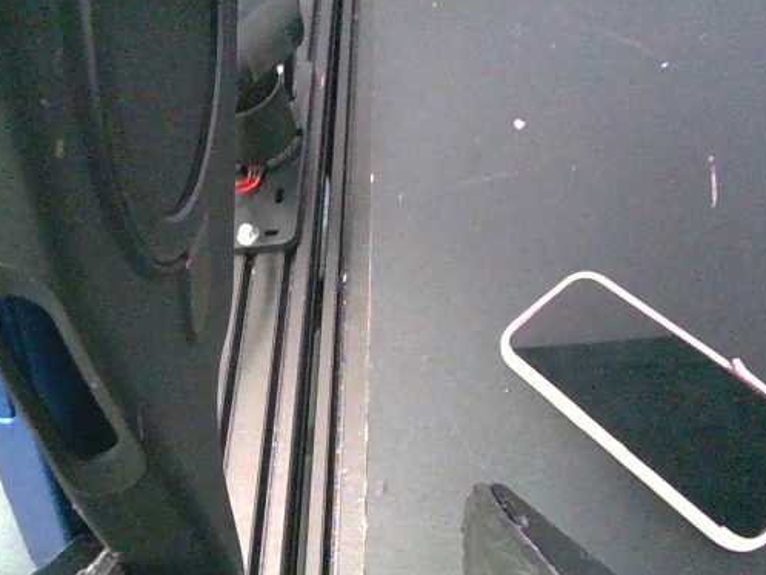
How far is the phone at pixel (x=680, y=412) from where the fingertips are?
276 mm
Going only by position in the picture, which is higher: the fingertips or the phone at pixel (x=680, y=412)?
the phone at pixel (x=680, y=412)
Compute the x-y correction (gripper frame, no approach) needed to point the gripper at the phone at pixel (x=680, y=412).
right: 183 mm; down: 106 mm
